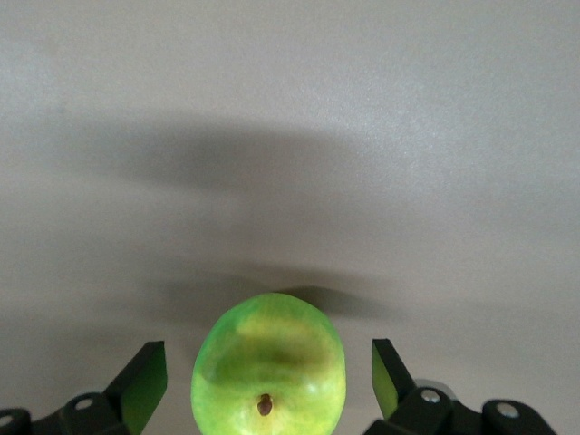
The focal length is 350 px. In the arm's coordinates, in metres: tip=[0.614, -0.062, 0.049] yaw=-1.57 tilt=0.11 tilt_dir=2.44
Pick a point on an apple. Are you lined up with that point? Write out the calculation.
Apple: at (270, 375)
Where the gripper would land: (269, 346)
Gap right in the image ≈ 0.001 m
Gap up in the image ≈ -0.011 m
Image right, in the arm's axes = (cos(yaw), sin(yaw)) = (cos(-1.57), sin(-1.57)) = (0.001, -1.000)
Image up, in the arm's axes = (-sin(yaw), cos(yaw)) = (1.000, 0.001)
Move = gap right × image right + gap up × image up = 0.001 × (0.001, -1.000) + (-0.011) × (1.000, 0.001) = (-0.011, -0.001) m
Goal = tip + move = (0.614, -0.062) + (-0.011, -0.001) = (0.603, -0.063) m
Distance to move = √((-0.011)² + (-0.001)²) = 0.011 m
Lined up (within 0.02 m)? 0.011 < 0.02, so yes
